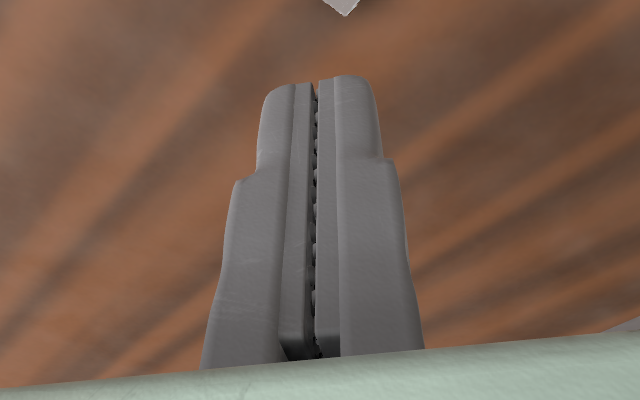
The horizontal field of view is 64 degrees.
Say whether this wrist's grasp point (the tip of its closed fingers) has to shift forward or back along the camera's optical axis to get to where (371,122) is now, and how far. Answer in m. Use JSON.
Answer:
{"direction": "back", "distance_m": 0.036}

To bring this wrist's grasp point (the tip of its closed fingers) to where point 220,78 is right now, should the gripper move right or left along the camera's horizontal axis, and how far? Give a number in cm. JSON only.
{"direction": "left", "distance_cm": 4.2}

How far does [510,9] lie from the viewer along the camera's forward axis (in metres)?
0.19

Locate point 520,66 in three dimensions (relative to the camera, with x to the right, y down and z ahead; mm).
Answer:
(82, -54, 210)

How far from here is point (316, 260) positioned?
0.237 ft

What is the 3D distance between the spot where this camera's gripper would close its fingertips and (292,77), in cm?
8.6

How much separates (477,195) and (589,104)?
0.216 ft

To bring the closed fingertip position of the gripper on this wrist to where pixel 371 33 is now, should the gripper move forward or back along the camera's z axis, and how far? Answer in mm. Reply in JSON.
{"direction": "forward", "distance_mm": 70}

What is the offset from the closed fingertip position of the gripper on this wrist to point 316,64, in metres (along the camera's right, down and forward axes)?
(-0.002, -0.018, 0.080)

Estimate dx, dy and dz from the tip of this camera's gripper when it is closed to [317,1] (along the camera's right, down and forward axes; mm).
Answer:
(-2, -37, 61)

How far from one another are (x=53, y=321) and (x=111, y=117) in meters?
0.18

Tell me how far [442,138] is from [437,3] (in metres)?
0.06

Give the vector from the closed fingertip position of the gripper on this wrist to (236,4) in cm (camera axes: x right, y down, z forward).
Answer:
(-3.2, -3.6, 6.2)

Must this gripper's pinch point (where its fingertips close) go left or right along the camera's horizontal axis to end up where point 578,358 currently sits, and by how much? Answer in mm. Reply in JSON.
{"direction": "right", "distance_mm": 19}

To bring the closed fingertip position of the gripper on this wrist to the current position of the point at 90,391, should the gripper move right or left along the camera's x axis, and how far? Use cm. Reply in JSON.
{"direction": "left", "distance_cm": 2.1}

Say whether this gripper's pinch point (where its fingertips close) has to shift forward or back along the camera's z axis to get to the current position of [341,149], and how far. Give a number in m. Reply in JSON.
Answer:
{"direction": "back", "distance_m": 0.042}

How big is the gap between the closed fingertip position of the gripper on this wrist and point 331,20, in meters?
0.07

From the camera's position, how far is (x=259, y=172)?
0.09m

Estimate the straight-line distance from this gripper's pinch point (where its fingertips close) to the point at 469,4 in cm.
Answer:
9.1

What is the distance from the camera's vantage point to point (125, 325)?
0.35m
